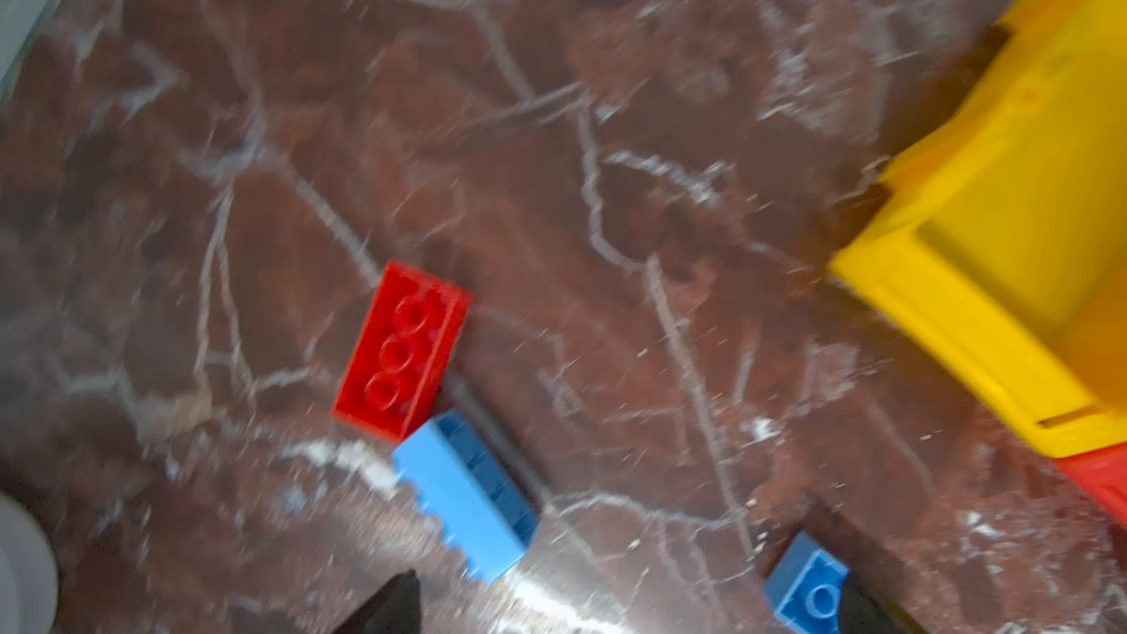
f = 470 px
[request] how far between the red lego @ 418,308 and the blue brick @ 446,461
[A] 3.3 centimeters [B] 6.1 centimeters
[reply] B
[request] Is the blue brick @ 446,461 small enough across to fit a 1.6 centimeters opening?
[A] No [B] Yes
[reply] A
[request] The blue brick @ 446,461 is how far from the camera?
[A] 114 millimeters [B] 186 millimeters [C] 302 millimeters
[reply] B
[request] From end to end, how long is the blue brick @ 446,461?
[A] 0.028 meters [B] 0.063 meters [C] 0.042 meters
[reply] B
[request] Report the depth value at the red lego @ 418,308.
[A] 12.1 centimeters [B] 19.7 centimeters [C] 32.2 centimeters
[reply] B
